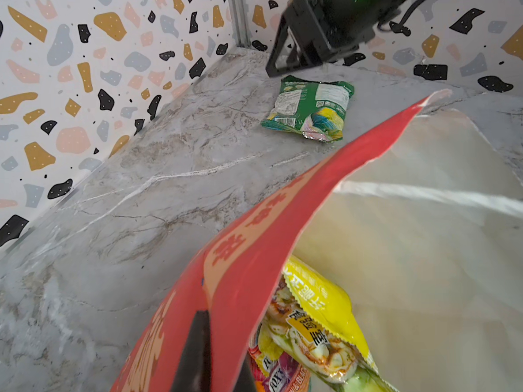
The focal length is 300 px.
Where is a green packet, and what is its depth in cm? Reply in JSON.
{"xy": [309, 110], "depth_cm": 49.5}
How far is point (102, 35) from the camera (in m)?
0.526
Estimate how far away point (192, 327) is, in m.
0.085
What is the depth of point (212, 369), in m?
0.071
